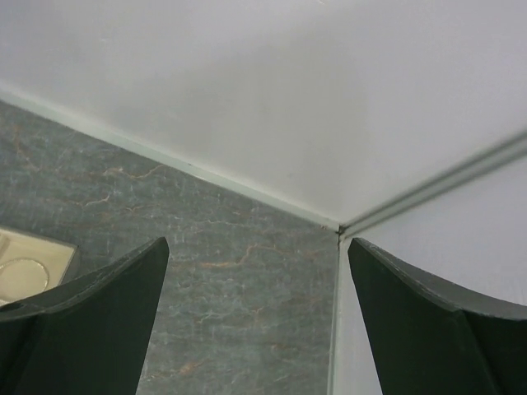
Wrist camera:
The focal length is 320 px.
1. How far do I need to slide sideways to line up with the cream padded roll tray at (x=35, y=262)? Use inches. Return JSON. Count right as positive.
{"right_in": -11.3}
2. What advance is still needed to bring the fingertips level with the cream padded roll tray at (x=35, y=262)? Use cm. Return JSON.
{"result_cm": 12.4}
